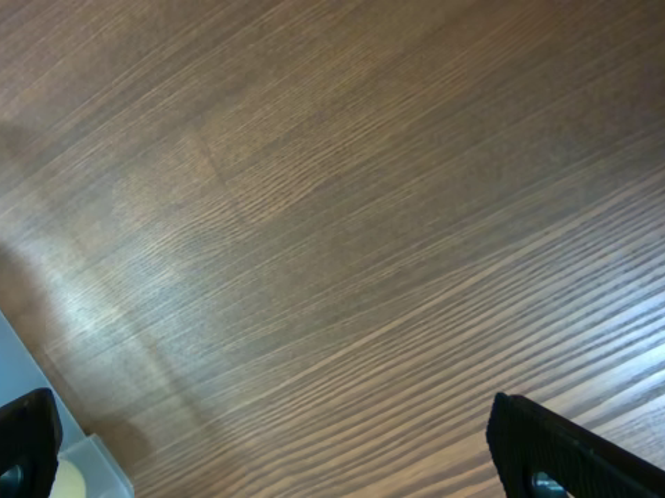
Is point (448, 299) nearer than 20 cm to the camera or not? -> Nope.
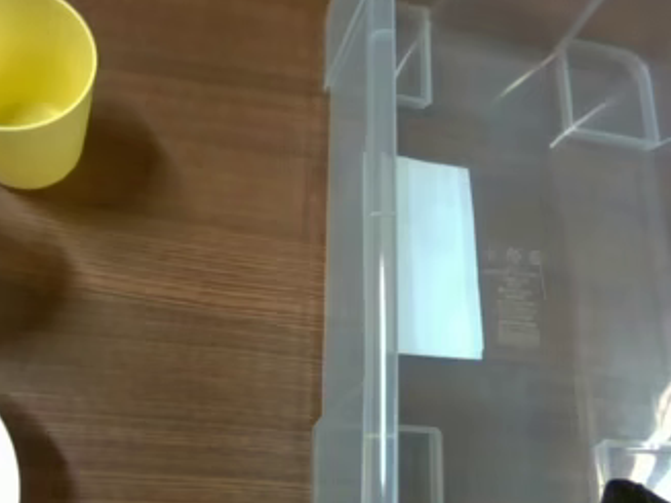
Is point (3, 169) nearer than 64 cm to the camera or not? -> Yep.
